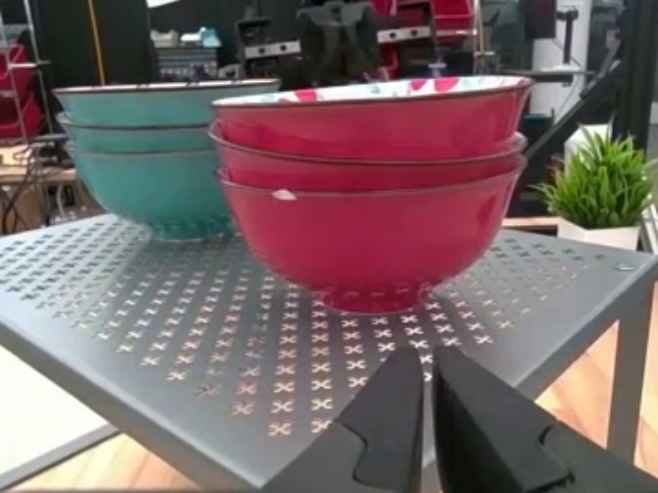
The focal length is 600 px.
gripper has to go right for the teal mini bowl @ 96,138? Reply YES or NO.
NO
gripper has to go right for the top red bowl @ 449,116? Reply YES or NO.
YES
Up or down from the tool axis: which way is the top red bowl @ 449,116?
up
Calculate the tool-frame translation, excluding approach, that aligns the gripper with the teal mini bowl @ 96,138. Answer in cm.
14.3 cm left; 2.1 cm up
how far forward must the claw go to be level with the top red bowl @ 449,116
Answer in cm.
8.0 cm
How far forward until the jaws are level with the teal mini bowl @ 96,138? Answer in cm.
18.9 cm
